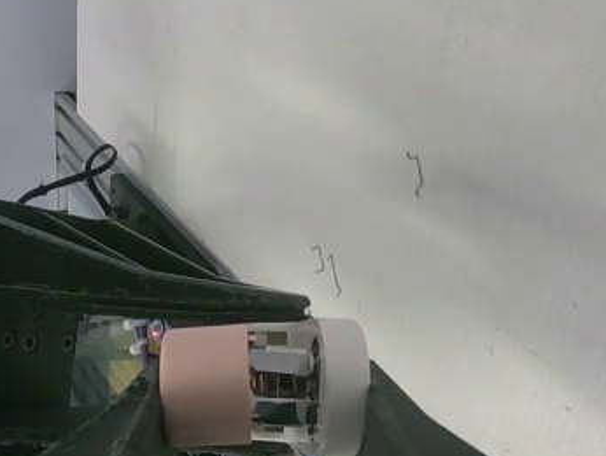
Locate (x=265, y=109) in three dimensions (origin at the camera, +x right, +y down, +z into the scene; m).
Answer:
(-0.021, -0.064, 0.380)

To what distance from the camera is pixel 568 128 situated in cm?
22.4

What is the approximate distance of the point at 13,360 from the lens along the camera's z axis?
0.604ft

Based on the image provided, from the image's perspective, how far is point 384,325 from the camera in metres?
0.310

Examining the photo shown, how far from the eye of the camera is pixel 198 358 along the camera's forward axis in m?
0.121

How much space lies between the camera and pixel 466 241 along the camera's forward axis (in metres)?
0.265

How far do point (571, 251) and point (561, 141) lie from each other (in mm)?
36

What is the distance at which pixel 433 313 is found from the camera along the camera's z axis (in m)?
0.283

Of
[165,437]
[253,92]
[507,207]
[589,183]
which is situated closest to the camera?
[165,437]

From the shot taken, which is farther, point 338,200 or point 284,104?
point 284,104

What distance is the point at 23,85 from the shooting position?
2.421 feet

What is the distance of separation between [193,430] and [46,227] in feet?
0.303

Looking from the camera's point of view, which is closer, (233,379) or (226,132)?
(233,379)

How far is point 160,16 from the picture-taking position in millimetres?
489

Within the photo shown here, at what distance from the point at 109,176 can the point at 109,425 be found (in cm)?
55.1

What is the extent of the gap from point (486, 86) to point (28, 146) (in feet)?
2.102

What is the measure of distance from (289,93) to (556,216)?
170 mm

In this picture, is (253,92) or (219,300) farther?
(253,92)

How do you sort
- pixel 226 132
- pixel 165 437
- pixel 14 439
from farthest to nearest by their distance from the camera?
pixel 226 132 → pixel 14 439 → pixel 165 437

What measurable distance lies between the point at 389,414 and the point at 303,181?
0.836 feet

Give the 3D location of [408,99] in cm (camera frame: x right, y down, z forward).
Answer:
(4.3, -5.2, 28.4)

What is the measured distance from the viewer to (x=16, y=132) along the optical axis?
2.474 ft

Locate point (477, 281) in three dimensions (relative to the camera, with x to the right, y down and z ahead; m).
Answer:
(0.066, 0.021, 0.261)
